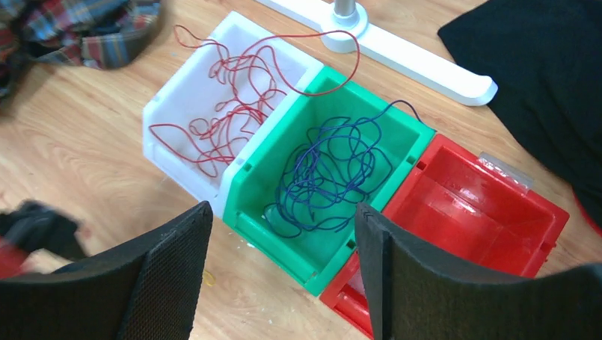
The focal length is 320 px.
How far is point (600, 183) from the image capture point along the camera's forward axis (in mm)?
294

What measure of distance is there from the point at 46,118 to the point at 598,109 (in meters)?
0.626

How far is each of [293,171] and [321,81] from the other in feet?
0.345

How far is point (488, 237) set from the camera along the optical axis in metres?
0.324

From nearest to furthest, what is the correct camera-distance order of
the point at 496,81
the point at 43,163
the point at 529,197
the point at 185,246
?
the point at 185,246 < the point at 529,197 < the point at 496,81 < the point at 43,163

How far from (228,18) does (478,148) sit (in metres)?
0.303

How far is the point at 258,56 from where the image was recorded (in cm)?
34.4

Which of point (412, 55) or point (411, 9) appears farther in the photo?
point (411, 9)

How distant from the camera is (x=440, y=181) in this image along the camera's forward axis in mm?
333

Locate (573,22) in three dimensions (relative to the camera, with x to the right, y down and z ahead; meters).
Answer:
(0.285, -0.154, 0.336)

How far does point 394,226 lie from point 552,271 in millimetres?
305

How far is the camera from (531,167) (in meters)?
0.341

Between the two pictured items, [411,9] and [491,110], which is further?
[411,9]

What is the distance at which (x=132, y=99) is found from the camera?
1.351ft

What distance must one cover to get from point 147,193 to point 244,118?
145 mm

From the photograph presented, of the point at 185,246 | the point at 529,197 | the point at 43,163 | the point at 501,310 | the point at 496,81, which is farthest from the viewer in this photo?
the point at 43,163

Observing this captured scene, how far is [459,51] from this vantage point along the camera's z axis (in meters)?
0.374

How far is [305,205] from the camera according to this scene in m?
0.349

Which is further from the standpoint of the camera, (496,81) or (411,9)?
(411,9)

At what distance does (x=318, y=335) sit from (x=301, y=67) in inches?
10.44

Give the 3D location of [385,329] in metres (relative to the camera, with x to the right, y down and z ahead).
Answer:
(0.026, 0.049, 0.098)

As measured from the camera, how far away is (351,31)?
376 mm

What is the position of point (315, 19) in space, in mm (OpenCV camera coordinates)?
(18, -185, 391)
